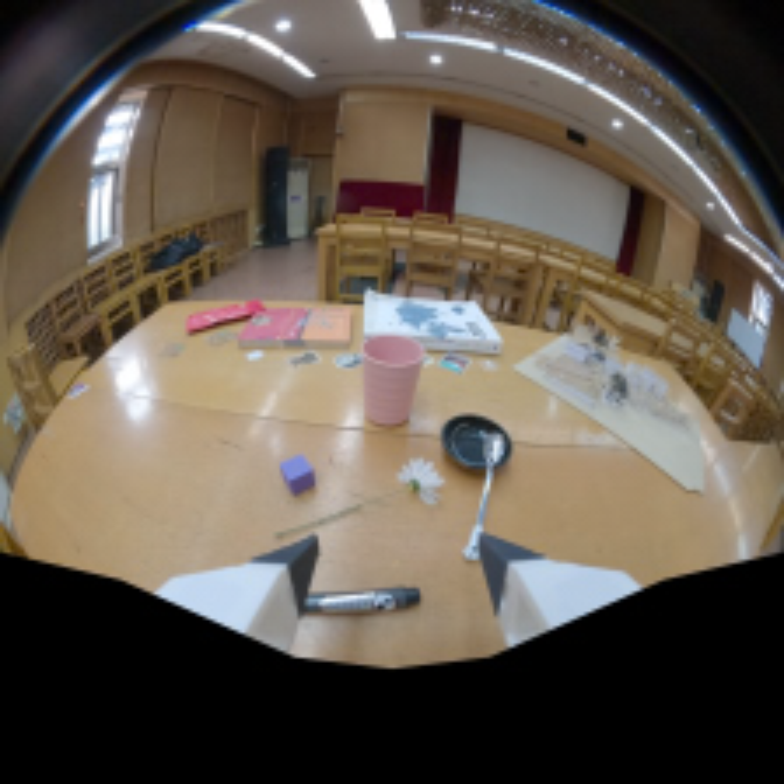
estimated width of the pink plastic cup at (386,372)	0.060 m.
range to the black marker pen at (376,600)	0.215 m.
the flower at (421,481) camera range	0.321 m.
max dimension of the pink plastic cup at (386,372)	0.114 m.
